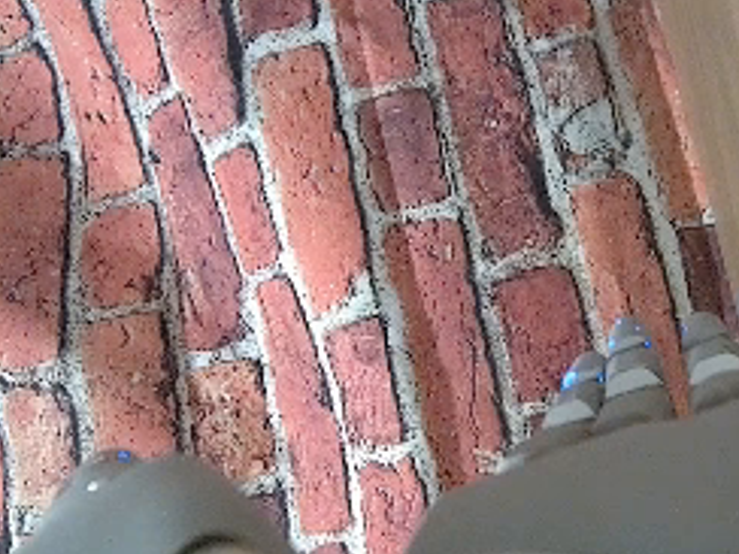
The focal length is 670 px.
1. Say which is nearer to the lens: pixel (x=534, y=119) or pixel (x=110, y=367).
Pixel (x=534, y=119), I think.
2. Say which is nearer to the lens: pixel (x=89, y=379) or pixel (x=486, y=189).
Pixel (x=486, y=189), I think.
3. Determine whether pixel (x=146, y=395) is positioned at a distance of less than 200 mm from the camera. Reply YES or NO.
NO
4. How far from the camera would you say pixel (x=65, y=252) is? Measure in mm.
Around 614 mm.
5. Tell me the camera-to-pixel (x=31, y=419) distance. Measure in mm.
It's about 583 mm away.
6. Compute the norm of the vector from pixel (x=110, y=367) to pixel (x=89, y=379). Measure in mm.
Approximately 16 mm.
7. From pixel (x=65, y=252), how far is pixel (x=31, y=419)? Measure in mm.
Close to 122 mm.
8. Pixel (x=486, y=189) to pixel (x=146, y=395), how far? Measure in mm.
Around 300 mm, point to point.
